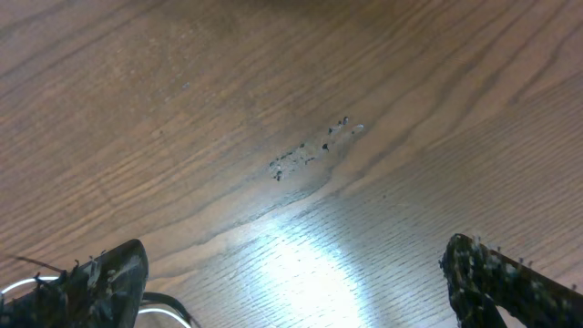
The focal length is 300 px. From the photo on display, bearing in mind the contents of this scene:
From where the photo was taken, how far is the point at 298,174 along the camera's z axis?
0.776 ft

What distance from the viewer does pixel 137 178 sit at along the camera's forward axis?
0.236 m

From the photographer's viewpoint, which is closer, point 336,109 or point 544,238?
point 336,109

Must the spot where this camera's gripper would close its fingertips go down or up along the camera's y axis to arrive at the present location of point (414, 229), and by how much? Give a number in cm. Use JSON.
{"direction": "down", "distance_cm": 2.1}

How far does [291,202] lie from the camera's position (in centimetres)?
24.1

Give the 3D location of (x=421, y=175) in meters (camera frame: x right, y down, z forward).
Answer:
(0.107, 0.010, 0.237)

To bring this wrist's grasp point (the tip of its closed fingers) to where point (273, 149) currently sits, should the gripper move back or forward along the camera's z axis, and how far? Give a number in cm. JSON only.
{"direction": "forward", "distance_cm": 13.8}

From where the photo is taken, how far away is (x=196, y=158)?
0.766 ft

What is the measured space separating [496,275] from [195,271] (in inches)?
9.18

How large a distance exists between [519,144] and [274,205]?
0.201m

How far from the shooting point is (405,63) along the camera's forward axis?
220 mm

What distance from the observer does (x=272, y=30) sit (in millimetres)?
215

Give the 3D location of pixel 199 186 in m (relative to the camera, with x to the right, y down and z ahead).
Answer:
(-0.072, 0.019, 0.238)

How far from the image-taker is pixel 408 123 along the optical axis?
0.229 metres

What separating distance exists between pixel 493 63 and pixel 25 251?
40.8 cm

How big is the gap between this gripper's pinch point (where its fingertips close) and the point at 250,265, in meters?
0.170

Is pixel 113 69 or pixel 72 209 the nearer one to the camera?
pixel 113 69

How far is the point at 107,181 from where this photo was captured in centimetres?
23.7

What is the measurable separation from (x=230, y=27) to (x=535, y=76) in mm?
232

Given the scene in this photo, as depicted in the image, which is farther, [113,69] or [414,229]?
[414,229]

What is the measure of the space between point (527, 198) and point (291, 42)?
0.753 ft

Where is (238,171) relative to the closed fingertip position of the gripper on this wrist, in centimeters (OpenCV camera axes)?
(-4.0, -2.8, 14.1)

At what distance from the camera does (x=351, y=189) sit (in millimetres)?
239

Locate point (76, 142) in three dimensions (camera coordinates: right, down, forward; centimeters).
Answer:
(-16.7, -1.6, 23.0)

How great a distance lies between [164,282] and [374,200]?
19.4 cm
